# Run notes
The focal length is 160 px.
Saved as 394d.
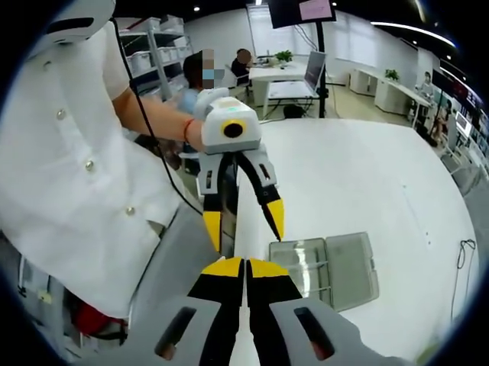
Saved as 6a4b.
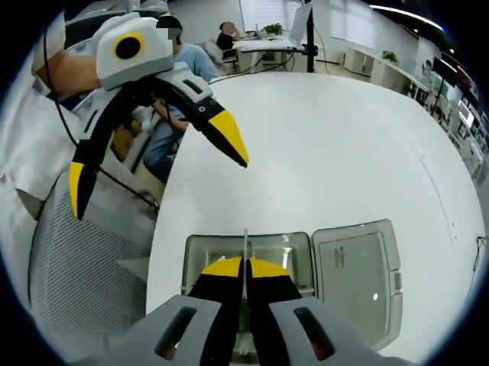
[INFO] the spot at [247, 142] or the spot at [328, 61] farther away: The spot at [328, 61].
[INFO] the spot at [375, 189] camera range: 194 mm.
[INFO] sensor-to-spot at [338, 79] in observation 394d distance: 3393 mm.
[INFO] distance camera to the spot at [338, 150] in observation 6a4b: 245 mm.
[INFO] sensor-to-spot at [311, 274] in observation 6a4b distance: 119 mm.
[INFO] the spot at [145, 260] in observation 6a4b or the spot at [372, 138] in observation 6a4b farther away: The spot at [372, 138] in observation 6a4b.
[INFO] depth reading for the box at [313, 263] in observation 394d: 298 mm.
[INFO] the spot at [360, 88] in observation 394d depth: 2918 mm.
